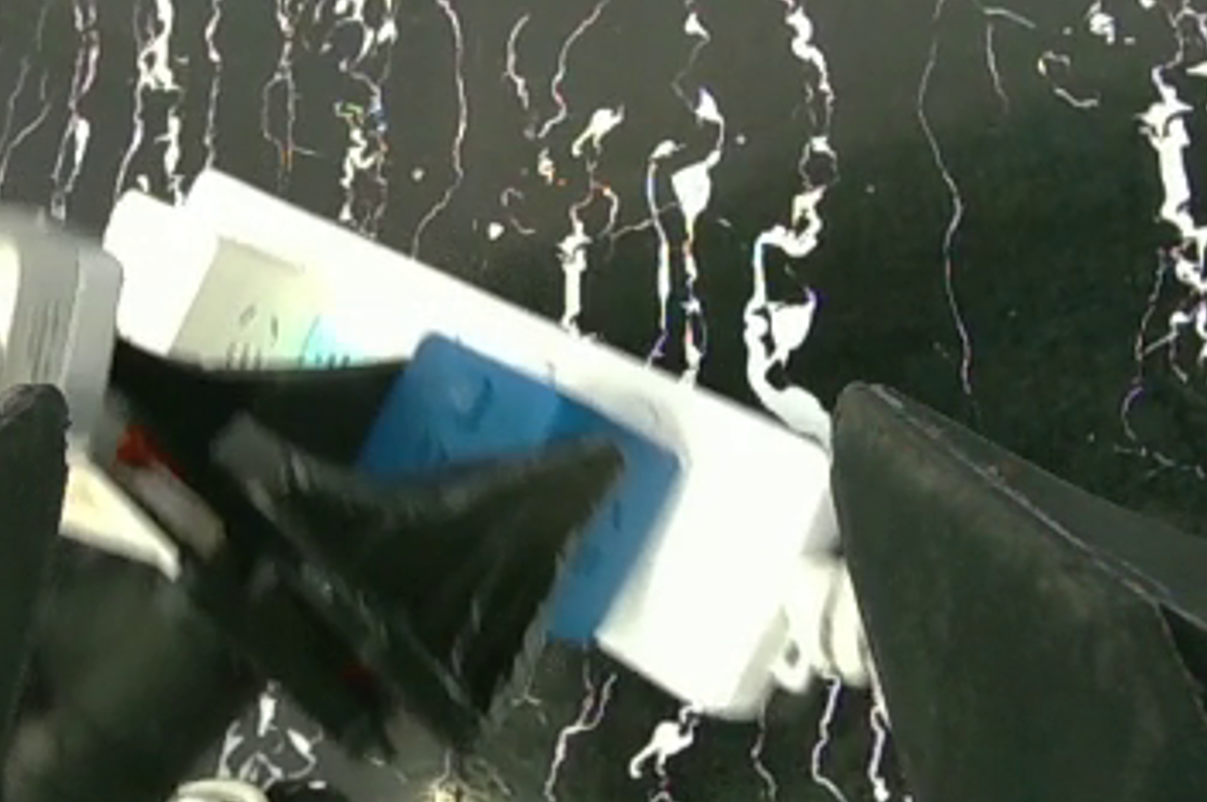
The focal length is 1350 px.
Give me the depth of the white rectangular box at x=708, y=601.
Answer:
0.363 m
